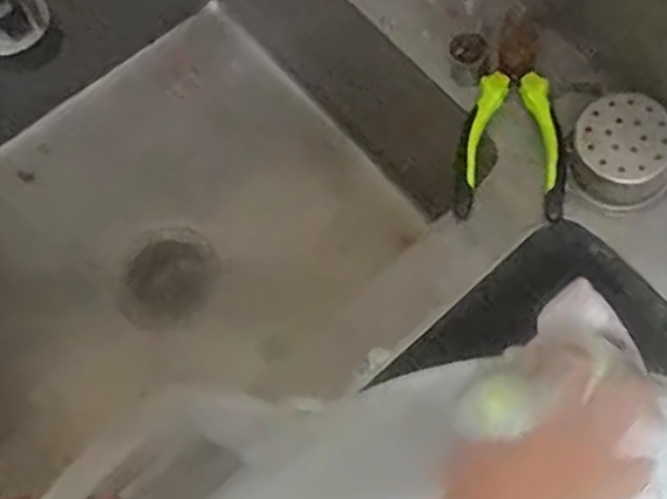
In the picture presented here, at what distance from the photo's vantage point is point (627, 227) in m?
0.497

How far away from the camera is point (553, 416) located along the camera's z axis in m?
0.428

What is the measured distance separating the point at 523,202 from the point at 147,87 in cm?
61.8

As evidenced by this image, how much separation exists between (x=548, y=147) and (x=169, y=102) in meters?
0.599

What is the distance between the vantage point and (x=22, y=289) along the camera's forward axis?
3.069ft

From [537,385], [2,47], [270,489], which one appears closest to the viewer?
[537,385]

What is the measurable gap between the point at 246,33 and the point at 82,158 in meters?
0.242

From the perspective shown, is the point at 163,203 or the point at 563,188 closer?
the point at 563,188

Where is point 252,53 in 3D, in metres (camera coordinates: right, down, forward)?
(-0.098, -0.242, 0.972)

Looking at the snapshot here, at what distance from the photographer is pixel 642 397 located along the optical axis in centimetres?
42.1

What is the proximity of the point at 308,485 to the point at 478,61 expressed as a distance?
29.7 cm

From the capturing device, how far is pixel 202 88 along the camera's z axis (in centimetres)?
98.4

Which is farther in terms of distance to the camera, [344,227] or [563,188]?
[344,227]

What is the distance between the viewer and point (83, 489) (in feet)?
1.437

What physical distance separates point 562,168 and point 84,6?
0.606m

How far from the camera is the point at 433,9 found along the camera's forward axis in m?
0.558

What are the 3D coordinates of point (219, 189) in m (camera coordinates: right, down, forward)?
(-0.133, -0.073, 0.965)

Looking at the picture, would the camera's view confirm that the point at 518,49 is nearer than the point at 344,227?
Yes

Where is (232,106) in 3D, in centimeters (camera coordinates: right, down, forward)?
(-12.2, -17.6, 97.8)

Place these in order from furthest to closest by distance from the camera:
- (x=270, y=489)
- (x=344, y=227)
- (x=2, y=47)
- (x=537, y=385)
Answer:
1. (x=344, y=227)
2. (x=2, y=47)
3. (x=270, y=489)
4. (x=537, y=385)

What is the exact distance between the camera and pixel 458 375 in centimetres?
48.6

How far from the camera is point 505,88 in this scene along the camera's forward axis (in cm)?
52.5

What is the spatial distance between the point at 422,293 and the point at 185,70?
1.946ft
